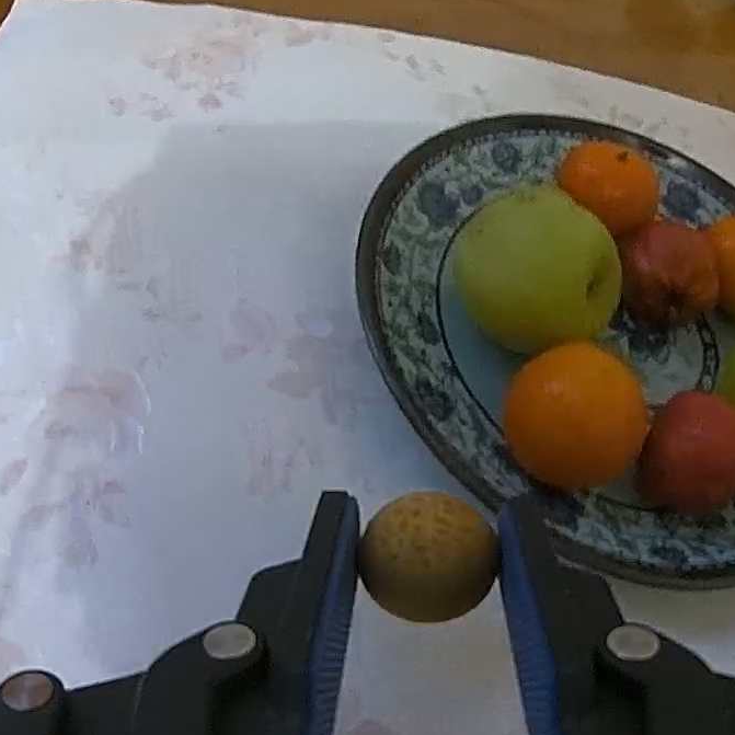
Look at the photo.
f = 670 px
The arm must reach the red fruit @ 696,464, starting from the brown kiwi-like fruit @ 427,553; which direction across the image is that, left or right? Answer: Right
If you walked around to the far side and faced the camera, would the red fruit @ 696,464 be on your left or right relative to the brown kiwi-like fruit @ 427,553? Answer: Left
